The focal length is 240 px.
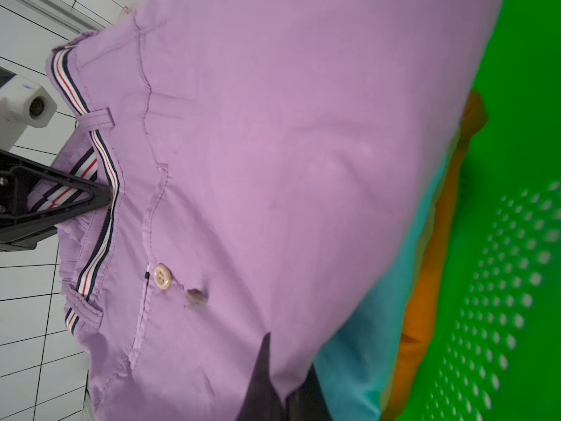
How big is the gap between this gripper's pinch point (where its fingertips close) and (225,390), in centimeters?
7.0

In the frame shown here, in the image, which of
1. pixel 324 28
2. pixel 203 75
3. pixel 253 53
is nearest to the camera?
pixel 324 28

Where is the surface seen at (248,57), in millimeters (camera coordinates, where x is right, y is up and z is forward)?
(-12, 57, 94)

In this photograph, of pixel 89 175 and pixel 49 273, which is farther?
pixel 49 273

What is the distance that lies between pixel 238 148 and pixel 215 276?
69 millimetres

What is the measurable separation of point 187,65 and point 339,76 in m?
0.089

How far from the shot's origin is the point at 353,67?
0.064m

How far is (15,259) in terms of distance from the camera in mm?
484

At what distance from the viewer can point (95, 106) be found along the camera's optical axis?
167 millimetres

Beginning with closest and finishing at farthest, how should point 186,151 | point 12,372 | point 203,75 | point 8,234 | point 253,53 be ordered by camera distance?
1. point 253,53
2. point 203,75
3. point 186,151
4. point 8,234
5. point 12,372

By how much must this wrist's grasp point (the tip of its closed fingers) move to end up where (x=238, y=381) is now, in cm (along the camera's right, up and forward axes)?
(-2.7, -3.8, 3.7)

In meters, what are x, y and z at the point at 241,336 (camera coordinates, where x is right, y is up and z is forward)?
(-0.021, -0.064, 0.130)

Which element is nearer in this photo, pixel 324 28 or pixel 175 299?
pixel 324 28

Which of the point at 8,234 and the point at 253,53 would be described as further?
the point at 8,234

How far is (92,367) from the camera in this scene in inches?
7.44

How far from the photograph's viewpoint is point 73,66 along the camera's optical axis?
16.3 cm

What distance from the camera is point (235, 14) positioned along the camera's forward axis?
0.091 metres

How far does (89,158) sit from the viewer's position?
189 mm

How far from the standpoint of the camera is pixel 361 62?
6.3cm

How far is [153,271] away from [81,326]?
103mm

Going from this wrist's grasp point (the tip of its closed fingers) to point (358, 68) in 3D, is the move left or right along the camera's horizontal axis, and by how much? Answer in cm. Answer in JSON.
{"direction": "right", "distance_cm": 1.8}

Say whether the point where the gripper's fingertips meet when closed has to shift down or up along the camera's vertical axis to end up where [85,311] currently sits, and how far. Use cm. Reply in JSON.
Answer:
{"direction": "down", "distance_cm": 2.9}

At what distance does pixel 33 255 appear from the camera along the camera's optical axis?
0.503 meters

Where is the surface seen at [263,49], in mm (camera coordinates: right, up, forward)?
(-6, 56, 88)

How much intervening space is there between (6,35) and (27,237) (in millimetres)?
496

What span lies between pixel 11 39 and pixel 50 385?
67.1 centimetres

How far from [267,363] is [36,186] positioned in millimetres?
220
